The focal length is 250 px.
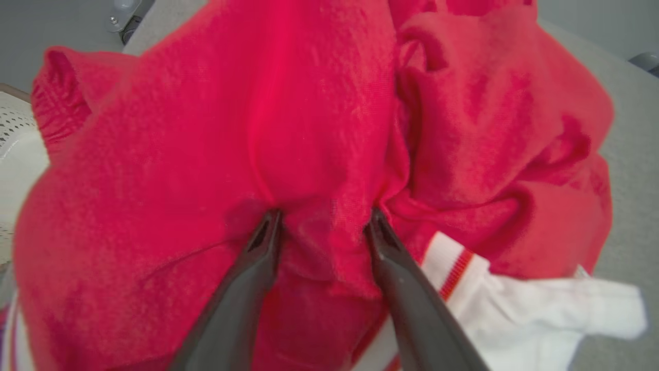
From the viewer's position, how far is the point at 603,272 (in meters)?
0.145
